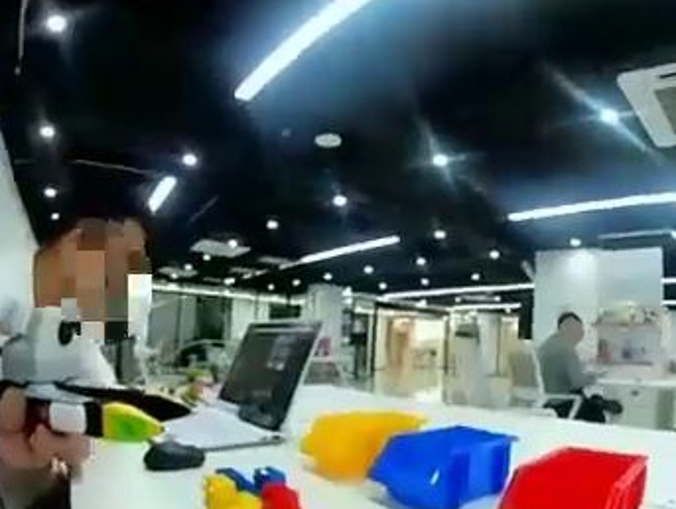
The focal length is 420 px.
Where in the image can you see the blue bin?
(442, 464)

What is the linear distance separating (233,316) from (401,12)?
4.342 m

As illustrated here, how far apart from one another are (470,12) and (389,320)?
375.1 cm

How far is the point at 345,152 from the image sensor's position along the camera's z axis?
3739 millimetres

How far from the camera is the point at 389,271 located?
17.323 ft

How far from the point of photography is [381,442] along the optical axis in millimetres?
575

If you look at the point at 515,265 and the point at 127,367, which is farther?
the point at 515,265

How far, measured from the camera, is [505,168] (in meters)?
3.458

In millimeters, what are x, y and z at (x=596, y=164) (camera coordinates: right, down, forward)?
(2084, -862, 2973)

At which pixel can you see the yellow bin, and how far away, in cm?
[355,440], 55.6 cm

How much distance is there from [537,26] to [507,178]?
1820 millimetres

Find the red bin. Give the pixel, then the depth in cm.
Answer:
(574,496), 36.6 cm

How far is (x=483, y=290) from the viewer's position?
4.751 metres

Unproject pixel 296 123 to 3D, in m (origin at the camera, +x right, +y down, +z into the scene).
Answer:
(-0.382, -1.110, 3.404)

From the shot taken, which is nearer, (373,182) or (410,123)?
(410,123)

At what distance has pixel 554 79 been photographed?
2.299 m

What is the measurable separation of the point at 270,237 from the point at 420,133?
2821mm

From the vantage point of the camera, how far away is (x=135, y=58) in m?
2.628

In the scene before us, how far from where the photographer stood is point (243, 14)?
7.469ft
